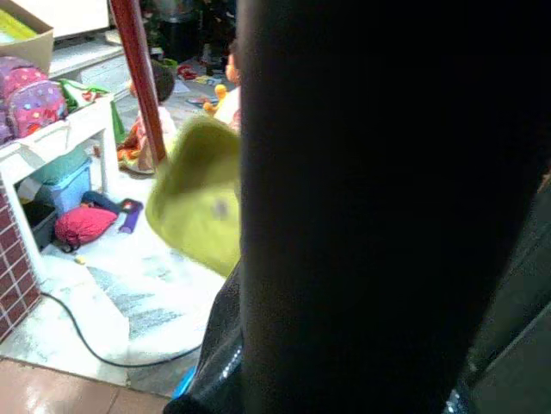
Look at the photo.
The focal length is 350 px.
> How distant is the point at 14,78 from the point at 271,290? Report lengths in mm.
1032 mm
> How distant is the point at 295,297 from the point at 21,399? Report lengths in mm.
991 mm
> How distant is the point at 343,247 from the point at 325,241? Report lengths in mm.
3 mm
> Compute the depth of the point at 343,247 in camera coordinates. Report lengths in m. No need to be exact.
0.06 m
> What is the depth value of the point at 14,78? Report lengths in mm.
836 mm
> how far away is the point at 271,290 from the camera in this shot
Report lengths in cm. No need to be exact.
7 cm
